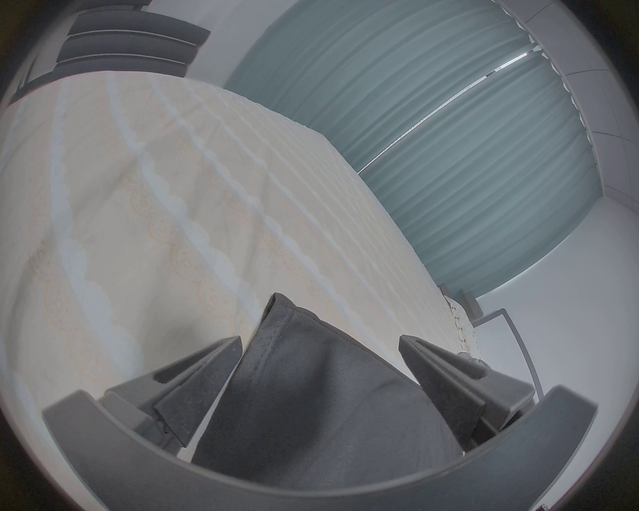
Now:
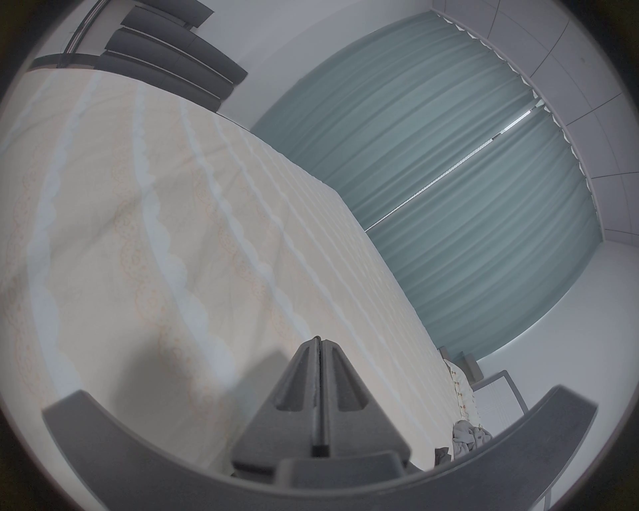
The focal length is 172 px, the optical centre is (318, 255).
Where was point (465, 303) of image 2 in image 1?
[463, 241]
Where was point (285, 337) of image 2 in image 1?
[277, 252]
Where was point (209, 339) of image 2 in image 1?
[212, 252]
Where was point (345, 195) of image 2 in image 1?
[333, 138]
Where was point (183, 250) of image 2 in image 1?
[181, 191]
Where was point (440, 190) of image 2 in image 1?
[433, 127]
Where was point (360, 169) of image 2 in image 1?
[346, 110]
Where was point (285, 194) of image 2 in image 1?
[266, 139]
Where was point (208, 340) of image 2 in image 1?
[211, 253]
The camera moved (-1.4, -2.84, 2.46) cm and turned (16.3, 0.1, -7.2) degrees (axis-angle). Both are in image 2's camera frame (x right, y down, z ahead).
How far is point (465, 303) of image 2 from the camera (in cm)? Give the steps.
Match in image 1: (463, 241)
Lens distortion: too large to triangulate
Depth by eye ≈ 116.3 cm
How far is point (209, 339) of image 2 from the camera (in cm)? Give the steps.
Match in image 1: (212, 252)
Lens distortion: too large to triangulate
Depth by eye ≈ 8.2 cm
